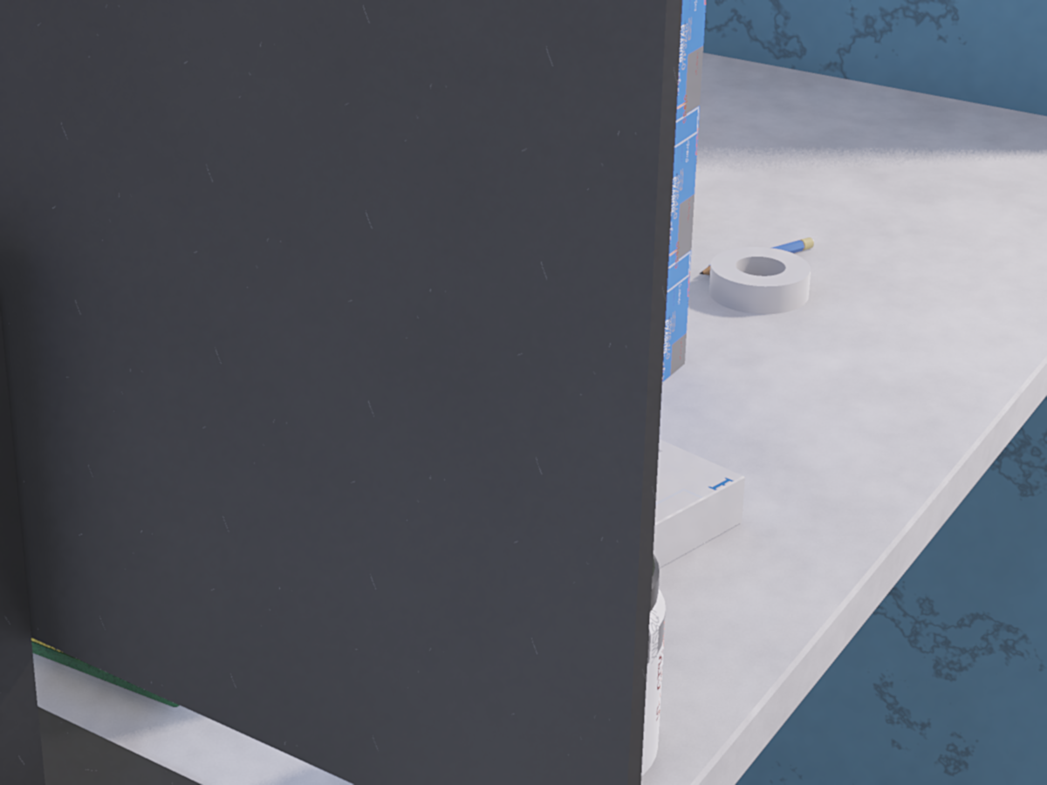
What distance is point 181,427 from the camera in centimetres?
71.3

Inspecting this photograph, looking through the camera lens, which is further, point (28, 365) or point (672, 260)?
point (672, 260)

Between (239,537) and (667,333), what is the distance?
59.6 cm

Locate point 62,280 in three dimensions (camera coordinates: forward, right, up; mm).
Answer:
(720, -150, 36)

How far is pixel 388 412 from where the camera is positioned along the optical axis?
656mm

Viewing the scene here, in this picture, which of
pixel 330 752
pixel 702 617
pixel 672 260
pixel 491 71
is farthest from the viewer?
pixel 672 260

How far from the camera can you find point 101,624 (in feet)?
2.544

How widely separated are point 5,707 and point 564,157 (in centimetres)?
34.0

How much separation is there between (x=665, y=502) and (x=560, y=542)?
47.5cm

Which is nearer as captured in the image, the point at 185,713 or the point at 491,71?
the point at 491,71

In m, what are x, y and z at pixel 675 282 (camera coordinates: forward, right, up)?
(1.272, 0.087, 0.063)

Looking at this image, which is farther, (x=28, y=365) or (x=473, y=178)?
(x=28, y=365)

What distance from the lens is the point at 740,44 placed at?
1834 mm

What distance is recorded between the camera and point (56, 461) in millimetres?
757

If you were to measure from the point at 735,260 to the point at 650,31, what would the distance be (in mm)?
860

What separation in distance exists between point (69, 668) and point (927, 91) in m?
0.992

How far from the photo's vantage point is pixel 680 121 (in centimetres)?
122.4

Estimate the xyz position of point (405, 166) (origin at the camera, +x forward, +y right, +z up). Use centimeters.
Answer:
(61.8, -3.3, 6.3)

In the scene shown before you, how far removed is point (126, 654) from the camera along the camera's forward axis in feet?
2.538

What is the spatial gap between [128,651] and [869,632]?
1.310 metres

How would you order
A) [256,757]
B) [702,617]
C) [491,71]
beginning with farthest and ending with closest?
[702,617]
[256,757]
[491,71]

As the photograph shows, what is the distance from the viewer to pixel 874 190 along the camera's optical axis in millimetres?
1576

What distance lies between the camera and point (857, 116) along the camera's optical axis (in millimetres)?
1718
